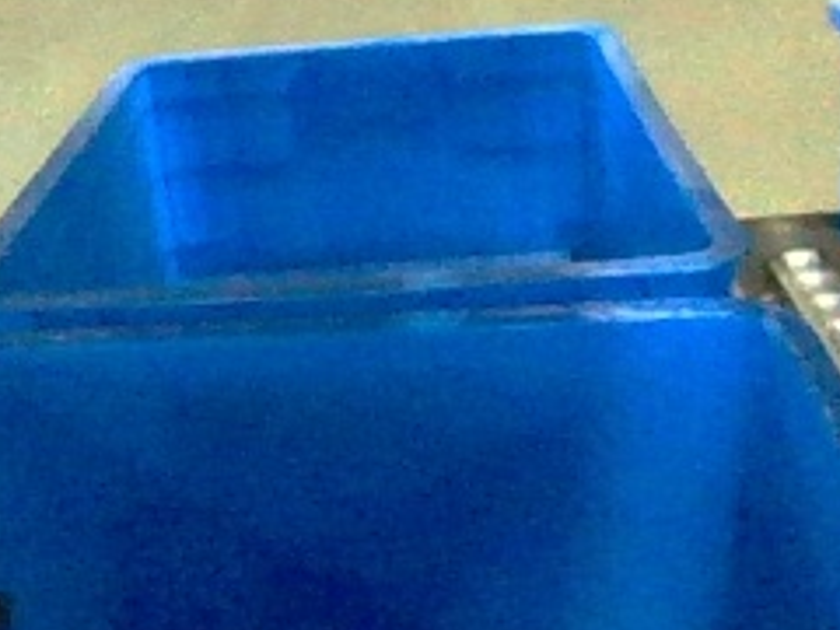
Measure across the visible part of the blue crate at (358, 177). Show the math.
Physical span ≈ 32.5 cm
Endpoints: (20, 196), (691, 159)
Span in the image = √((691 - 20)² + (196 - 159)²) = 672 px
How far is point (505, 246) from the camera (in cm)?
95.8
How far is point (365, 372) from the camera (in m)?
0.523
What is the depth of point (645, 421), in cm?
52.1
